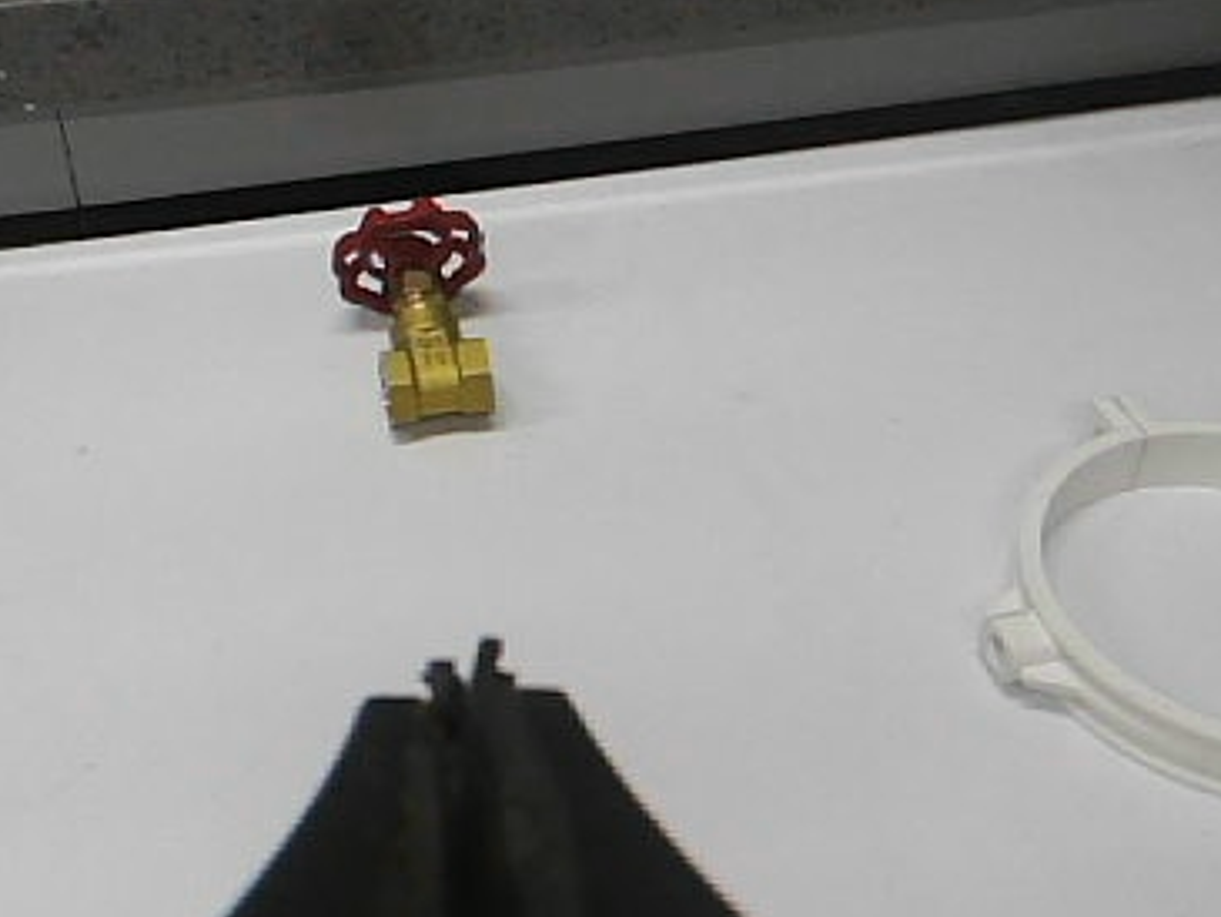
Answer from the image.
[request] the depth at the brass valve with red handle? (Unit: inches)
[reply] 21.5 in
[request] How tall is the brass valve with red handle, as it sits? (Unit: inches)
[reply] 1.5 in
